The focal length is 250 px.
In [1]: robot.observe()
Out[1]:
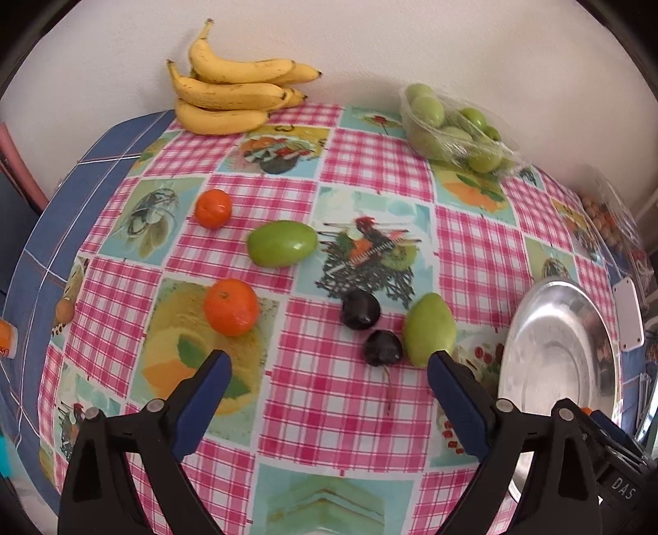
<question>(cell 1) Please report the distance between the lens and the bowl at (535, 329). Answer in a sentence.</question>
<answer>The distance between the lens and the bowl at (535, 329) is 18.9cm.</answer>
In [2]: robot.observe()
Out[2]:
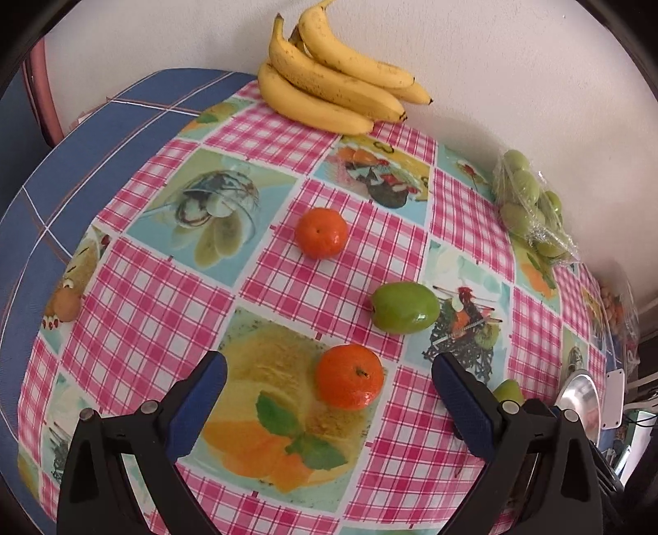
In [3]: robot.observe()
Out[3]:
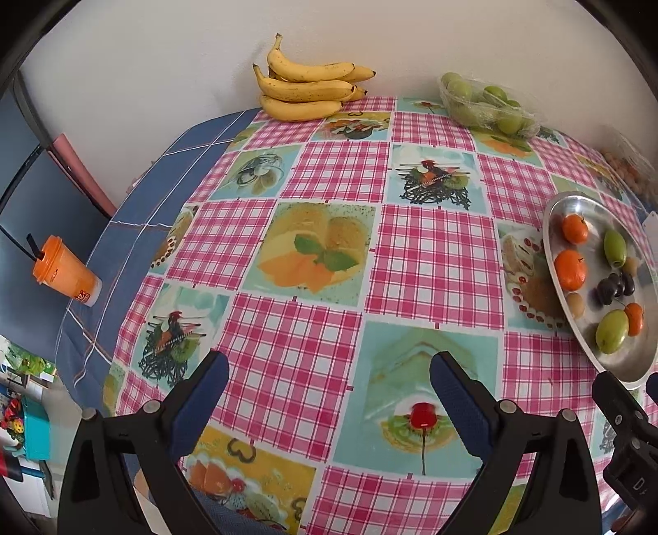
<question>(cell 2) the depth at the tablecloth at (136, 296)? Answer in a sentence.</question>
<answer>The camera sees the tablecloth at (136, 296) at a depth of 14.7cm.</answer>
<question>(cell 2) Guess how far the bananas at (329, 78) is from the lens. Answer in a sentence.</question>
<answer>Seen from the camera, the bananas at (329, 78) lies at a depth of 21.1cm.</answer>
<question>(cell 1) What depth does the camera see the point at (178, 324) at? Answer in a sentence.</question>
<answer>The point at (178, 324) lies at roughly 18.1cm from the camera.</answer>
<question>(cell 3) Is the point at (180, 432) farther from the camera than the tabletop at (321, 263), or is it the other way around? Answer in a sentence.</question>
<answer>Of the two, the point at (180, 432) and the tabletop at (321, 263), the farther is the tabletop at (321, 263).</answer>
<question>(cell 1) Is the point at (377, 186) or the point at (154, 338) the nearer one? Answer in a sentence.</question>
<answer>The point at (377, 186) and the point at (154, 338) differ in depth, and the closer of them is the point at (154, 338).</answer>
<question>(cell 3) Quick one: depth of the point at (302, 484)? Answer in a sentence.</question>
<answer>The distance between the lens and the point at (302, 484) is 14.5cm.</answer>
